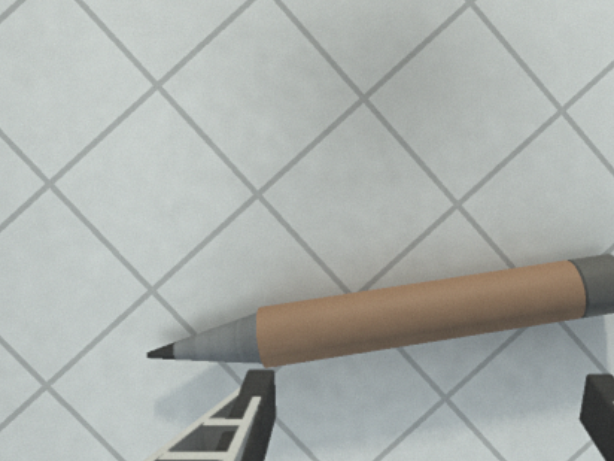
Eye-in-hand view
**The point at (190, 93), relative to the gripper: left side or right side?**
left

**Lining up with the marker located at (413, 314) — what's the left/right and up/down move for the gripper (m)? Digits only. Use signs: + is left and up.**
0.000, 0.002

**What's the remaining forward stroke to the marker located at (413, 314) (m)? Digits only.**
0.034

